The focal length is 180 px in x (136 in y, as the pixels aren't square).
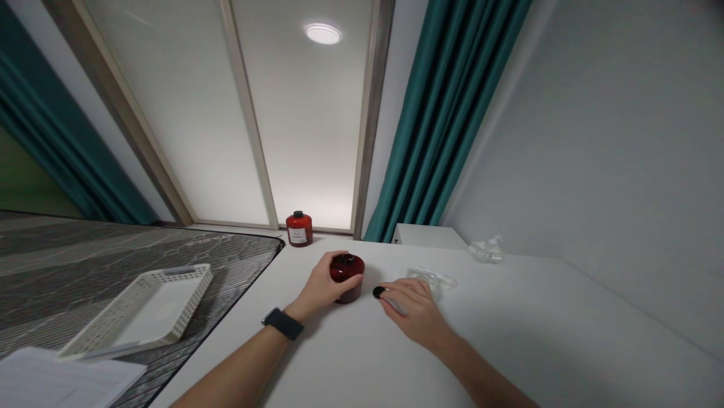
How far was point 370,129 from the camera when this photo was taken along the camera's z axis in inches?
43.40

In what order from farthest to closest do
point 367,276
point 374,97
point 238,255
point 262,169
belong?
point 262,169
point 374,97
point 238,255
point 367,276

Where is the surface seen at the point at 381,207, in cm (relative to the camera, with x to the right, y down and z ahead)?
(14.9, 0.4, 132.4)

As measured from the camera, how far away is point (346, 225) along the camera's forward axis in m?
1.764

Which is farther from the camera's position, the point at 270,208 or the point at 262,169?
the point at 270,208

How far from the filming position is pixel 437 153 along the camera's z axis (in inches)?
40.44

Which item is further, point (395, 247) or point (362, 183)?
point (362, 183)

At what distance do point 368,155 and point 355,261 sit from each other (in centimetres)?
103.0

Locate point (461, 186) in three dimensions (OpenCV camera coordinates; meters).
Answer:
(0.721, -0.190, 1.283)

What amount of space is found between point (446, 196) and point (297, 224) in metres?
1.051

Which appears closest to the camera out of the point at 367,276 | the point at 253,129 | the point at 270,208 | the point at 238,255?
the point at 367,276

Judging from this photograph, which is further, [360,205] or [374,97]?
[360,205]

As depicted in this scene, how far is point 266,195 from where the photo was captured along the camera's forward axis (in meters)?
1.639

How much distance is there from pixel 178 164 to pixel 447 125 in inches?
82.02

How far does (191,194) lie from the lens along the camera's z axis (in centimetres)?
171.0

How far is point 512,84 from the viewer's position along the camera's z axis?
956 mm

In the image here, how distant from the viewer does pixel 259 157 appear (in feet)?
4.616

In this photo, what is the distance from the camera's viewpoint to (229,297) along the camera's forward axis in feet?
1.864

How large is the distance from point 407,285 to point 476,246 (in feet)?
1.348

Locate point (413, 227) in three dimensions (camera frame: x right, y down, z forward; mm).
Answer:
(371, 199, 1265)

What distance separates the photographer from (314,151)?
138.8 centimetres

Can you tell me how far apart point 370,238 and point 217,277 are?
3.579 ft

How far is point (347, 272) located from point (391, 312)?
11.4 centimetres
